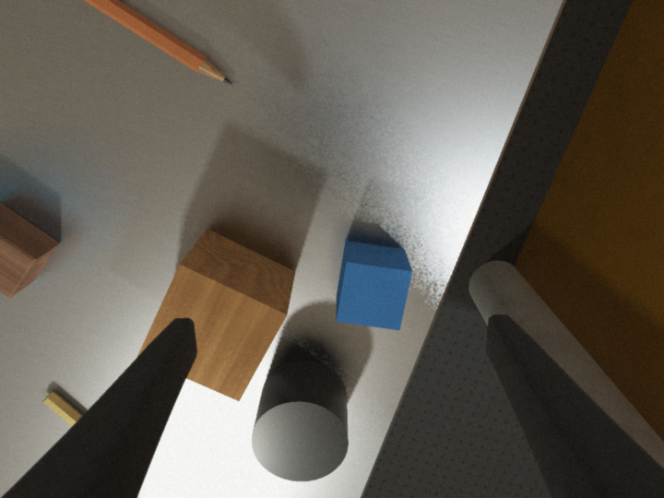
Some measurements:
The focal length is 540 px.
Vertical direction from the gripper's centerline to the cylinder in wrist view:
down
the pencil relative offset (hand frame):
3.0 in left; 3.0 in up; 4.5 in forward
the block at pixel x=226, y=310 distance from fingertips:
3.5 in
